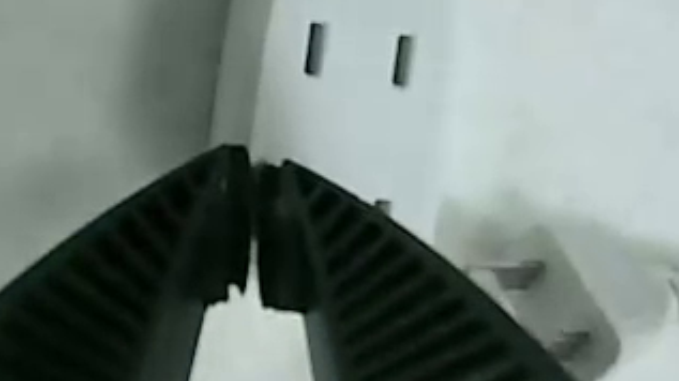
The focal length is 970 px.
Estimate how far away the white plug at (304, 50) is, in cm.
15.7
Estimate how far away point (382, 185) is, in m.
0.155
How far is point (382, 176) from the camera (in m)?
0.155
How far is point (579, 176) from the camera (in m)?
0.184
